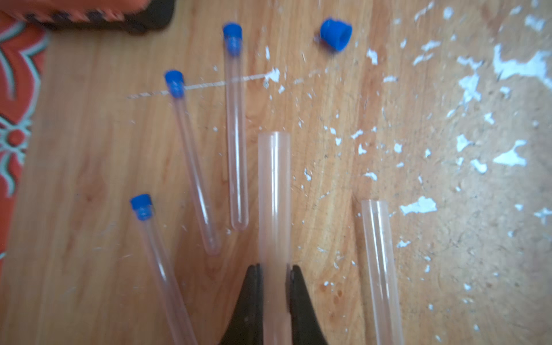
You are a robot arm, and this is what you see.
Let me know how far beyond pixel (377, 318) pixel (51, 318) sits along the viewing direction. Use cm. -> About 10.3 cm
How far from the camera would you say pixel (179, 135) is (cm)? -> About 18.9 cm
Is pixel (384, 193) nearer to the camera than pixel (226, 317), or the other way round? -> Pixel (384, 193)
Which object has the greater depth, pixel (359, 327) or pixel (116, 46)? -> Pixel (116, 46)
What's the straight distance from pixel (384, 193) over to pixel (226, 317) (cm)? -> About 15.3 cm
